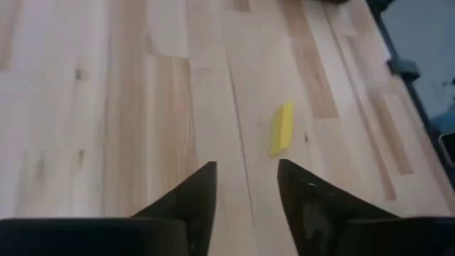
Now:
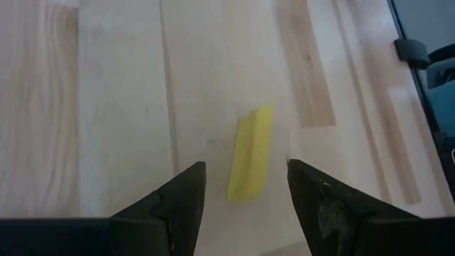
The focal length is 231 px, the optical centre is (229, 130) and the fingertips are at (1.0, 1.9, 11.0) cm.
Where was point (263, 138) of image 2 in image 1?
[289, 122]
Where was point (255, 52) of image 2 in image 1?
[281, 74]
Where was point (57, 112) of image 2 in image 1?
[184, 110]
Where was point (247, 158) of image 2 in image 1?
[280, 132]
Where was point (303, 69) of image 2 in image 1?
[314, 83]
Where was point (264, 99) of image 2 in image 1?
[289, 99]
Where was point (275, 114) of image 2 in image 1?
[296, 109]
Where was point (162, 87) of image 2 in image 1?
[231, 95]
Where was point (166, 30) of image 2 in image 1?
[231, 65]
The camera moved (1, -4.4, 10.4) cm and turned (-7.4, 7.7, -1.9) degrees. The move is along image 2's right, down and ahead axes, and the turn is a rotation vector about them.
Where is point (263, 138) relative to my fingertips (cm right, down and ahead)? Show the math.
In image 1: (289, 122)
Lens distortion: small
Corrected for the turn = (289, 122) rotated by (7.4, -7.7, 1.9) degrees = (258, 94)
Disparity in y = 94 − 138 = -44 px
Pixels from centre = 94 − 130 = -36 px
Depth = (focal length × move down − pixels from centre × move ahead) / disparity = (231 × (-4.4) − (-36) × 10.4) / (-44) = (-1016.4 − (-374.4)) / (-44) = -642 / (-44) = 14.6 cm
Right of the camera = (x − centre x) × depth / focal length = (263 − 229) × 14.6 / 231 = 2.1 cm
Down from the camera = (y − centre y) × depth / focal length = (138 − 130) × 14.6 / 231 = 0.5 cm
Offset = (right, down, depth) − fingertips = (2.1, 0.5, 14.6) − (1.0, 1.9, 11.0) = (1.1, -1.4, 3.6) cm
Between the fingers? no
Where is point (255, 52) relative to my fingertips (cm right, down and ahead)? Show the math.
In image 1: (281, 74)
Lens distortion: small
Corrected for the turn = (281, 74) rotated by (7.4, -7.7, 1.9) degrees = (253, 44)
Disparity in y = 44 − 52 = -8 px, too small to triangulate
Estimated depth ≈ 17.0 cm
Right of the camera = (x − centre x) × depth / focal length = (255 − 229) × 17.0 / 231 = 1.9 cm
Down from the camera = (y − centre y) × depth / focal length = (52 − 130) × 17.0 / 231 = -5.7 cm
Offset = (right, down, depth) − fingertips = (1.9, -5.7, 17.0) − (1.0, 1.9, 11.0) = (0.9, -7.6, 6.0) cm
Between the fingers? no
